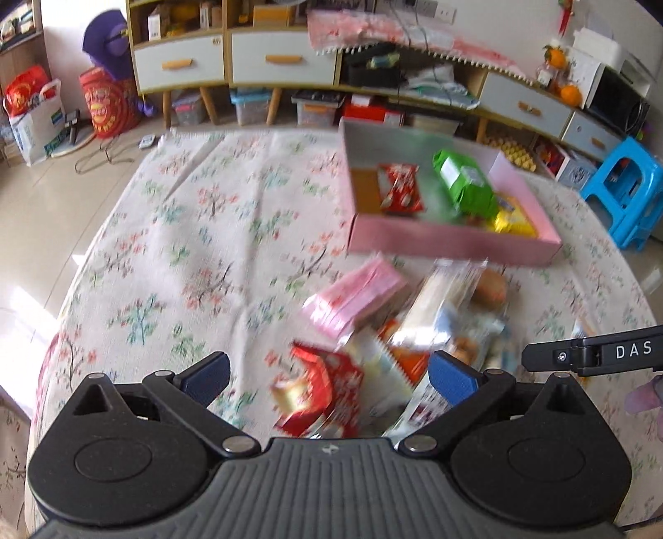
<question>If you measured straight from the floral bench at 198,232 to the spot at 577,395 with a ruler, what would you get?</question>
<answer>31.2 centimeters.</answer>
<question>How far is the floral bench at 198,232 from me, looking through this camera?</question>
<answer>28.6 centimeters.</answer>
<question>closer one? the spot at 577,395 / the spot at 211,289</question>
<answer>The spot at 577,395.</answer>
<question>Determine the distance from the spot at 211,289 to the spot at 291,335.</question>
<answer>8.1 centimeters.</answer>
